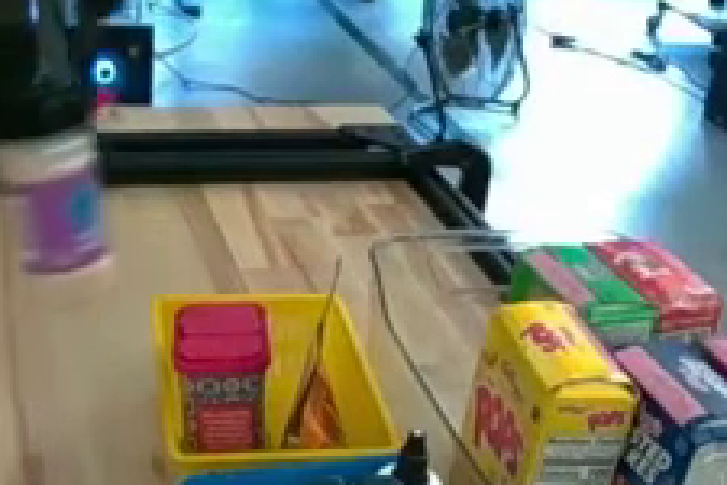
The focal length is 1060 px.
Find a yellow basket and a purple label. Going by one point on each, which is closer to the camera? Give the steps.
Yellow basket: at (337, 341), depth ≈ 61.5 cm
Purple label: at (59, 208), depth ≈ 52.1 cm
Compare the depths: 52.1 < 61.5
Closer to the camera: purple label
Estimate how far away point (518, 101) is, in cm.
348.2
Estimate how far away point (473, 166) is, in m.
0.909
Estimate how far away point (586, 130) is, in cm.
345.2
